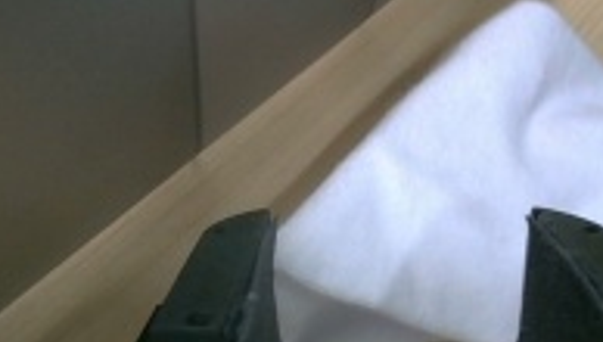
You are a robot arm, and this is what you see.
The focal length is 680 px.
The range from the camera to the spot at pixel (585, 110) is 0.133 meters.
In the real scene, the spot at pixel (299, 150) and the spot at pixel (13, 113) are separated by 0.069 meters, point to point.
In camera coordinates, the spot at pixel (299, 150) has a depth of 0.150 meters.
